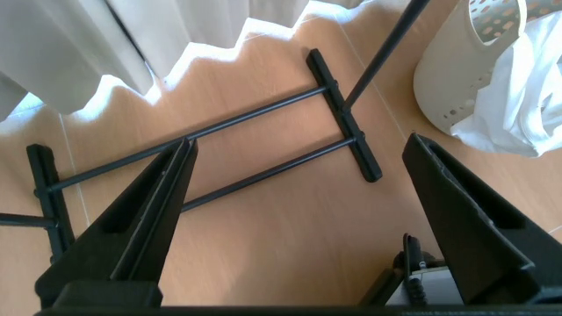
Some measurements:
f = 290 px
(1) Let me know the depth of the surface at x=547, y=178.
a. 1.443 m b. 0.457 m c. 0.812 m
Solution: c. 0.812 m
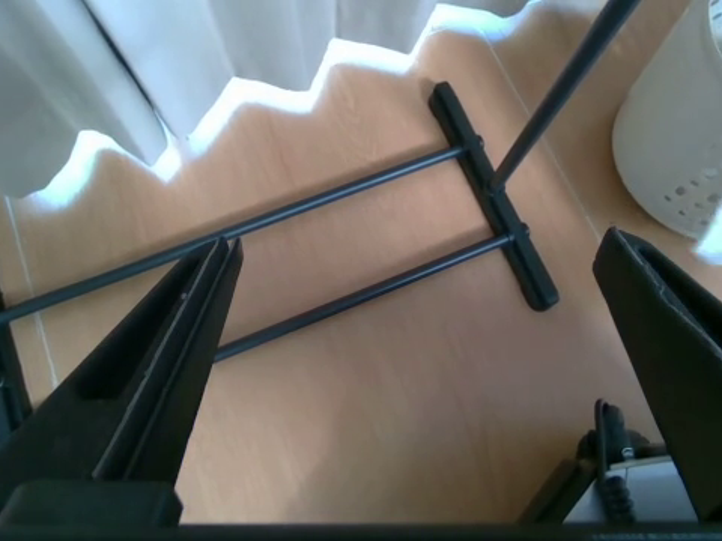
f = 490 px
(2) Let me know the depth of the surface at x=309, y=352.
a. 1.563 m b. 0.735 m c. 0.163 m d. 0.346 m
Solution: b. 0.735 m
